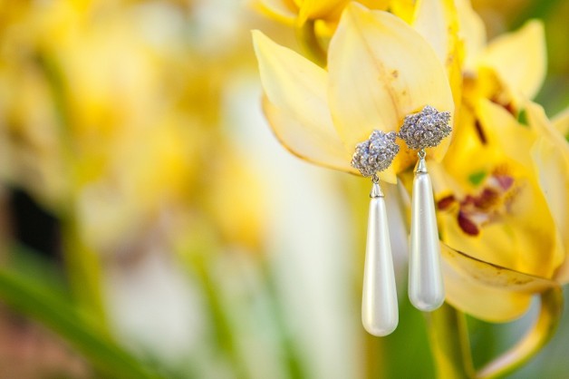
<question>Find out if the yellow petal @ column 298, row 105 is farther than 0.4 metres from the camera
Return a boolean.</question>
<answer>false</answer>
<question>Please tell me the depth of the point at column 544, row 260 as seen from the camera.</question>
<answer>0.246 metres</answer>
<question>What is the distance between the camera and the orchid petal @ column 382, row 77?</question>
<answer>0.226 metres</answer>
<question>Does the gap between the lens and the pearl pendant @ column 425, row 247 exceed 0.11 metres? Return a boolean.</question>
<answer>true</answer>
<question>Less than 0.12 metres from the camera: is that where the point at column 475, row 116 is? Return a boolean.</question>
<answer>false</answer>
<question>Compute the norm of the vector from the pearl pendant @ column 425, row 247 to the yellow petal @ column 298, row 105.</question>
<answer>0.045 metres</answer>
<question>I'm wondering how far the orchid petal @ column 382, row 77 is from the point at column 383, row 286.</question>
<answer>0.047 metres</answer>
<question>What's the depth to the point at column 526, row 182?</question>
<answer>0.250 metres</answer>
